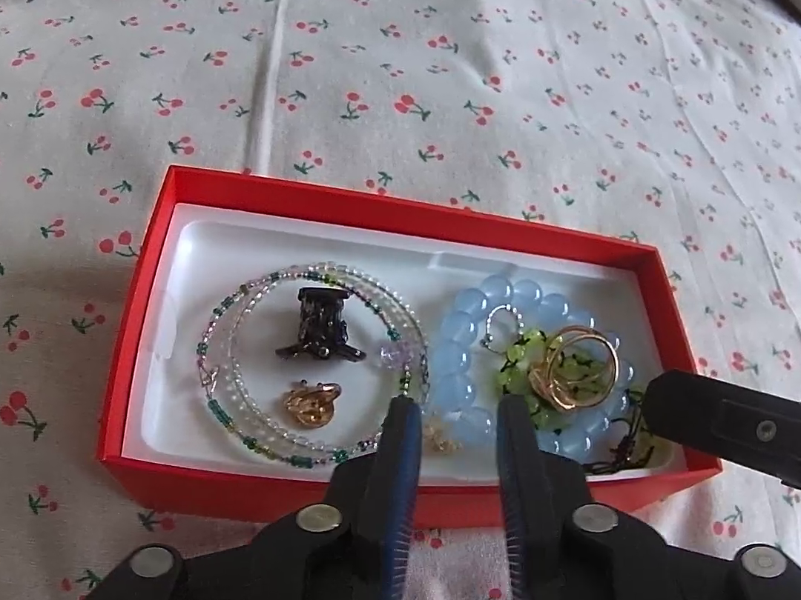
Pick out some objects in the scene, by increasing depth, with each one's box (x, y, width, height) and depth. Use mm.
- red box: [97, 166, 624, 361], 112 mm
- gold ring: [284, 381, 58, 48], 145 mm
- thin beaded bracelet: [426, 276, 208, 184], 160 mm
- thin beaded bracelet: [197, 263, 230, 204], 166 mm
- gold ring: [527, 324, 93, 89], 170 mm

